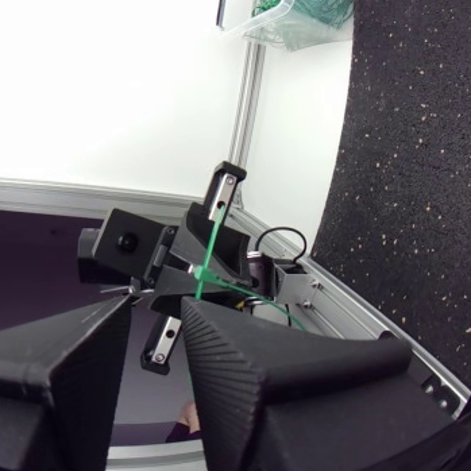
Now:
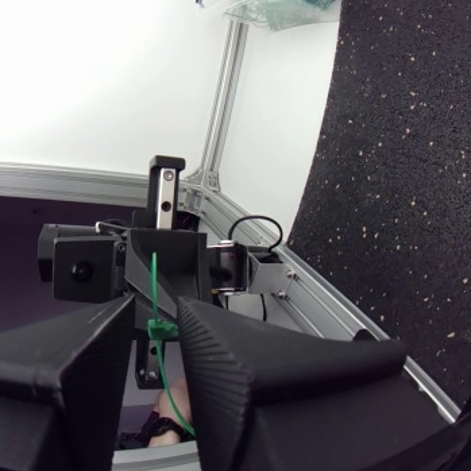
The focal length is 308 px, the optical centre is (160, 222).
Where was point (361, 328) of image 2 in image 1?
[384, 330]
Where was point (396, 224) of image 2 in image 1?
[413, 230]
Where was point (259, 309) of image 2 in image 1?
[284, 318]
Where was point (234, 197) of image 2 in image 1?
[256, 214]
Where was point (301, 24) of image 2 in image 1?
[317, 44]
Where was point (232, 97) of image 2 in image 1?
[253, 117]
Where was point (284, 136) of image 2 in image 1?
[304, 153]
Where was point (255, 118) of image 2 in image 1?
[276, 136]
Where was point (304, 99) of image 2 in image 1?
[322, 116]
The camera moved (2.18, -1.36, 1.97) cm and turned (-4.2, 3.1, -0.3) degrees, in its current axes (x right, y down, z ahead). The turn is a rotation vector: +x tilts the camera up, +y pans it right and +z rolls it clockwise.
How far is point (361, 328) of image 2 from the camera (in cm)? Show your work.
Same point in image 1: (384, 330)
Lens distortion: too large to triangulate
Depth by eye ≈ 31.0 cm
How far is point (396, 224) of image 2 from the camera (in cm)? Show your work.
Same point in image 1: (413, 230)
Lens distortion: too large to triangulate
Depth by eye ≈ 29.8 cm
